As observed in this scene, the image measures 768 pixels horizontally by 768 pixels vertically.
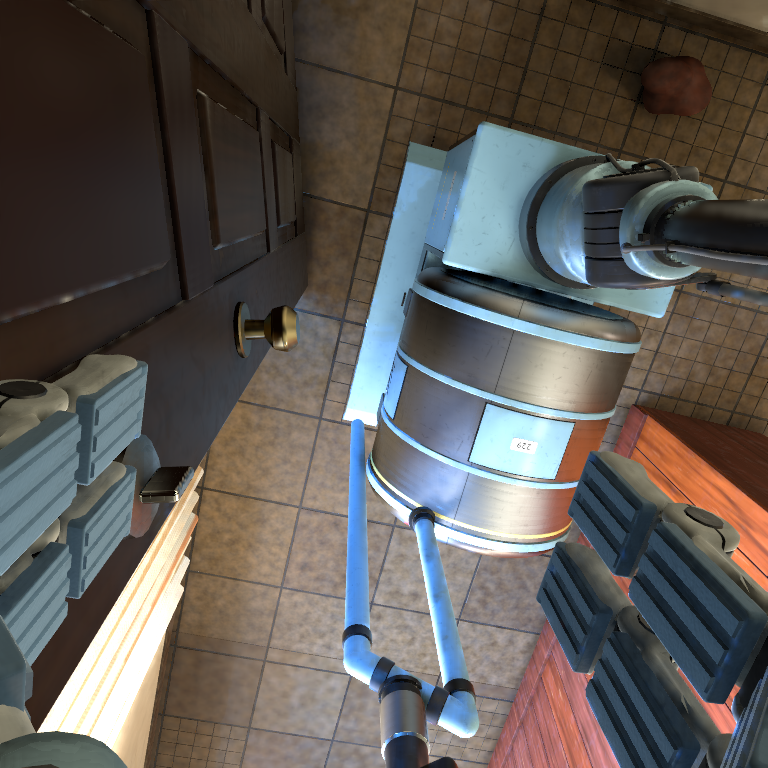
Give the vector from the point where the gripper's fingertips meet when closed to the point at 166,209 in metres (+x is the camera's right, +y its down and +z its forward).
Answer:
(-0.163, -0.165, 0.301)

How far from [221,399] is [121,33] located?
1.042 feet

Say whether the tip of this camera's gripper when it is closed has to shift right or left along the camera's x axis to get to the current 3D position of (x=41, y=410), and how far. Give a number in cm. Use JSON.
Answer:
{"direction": "left", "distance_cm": 5.4}

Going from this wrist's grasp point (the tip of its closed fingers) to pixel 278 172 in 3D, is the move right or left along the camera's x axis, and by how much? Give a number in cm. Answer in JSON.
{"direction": "left", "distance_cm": 18.1}

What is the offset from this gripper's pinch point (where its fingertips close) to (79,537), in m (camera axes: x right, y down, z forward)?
(-0.057, 0.003, -0.027)

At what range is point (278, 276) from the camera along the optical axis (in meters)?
0.994

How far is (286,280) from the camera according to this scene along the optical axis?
1.097 metres

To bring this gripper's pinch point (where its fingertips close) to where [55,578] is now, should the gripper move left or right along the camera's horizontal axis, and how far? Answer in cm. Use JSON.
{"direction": "left", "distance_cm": 5.5}

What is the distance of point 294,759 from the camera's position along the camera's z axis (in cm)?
206.2

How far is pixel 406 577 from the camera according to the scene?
1846 millimetres

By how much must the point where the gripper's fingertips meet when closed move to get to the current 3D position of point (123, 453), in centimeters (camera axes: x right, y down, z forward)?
(-13.2, 0.8, 15.9)

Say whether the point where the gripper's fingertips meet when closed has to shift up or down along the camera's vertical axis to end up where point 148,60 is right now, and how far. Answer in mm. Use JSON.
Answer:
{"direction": "up", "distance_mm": 265}

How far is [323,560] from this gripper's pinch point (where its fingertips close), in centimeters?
175.9

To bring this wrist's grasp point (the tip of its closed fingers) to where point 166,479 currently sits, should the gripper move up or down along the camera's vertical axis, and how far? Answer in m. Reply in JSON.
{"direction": "down", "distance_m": 0.025}

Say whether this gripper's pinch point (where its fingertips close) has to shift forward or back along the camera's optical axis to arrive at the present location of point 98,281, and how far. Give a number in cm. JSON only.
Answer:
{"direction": "forward", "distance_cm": 16.7}

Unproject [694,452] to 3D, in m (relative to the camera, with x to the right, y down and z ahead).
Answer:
(0.735, 0.162, 1.357)

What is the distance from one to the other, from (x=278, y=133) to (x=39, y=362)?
948mm

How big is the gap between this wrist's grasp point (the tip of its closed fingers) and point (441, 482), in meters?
0.876

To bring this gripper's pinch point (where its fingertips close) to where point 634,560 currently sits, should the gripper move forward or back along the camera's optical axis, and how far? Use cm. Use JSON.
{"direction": "back", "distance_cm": 1.8}

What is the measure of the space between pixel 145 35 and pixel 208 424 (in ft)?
1.017
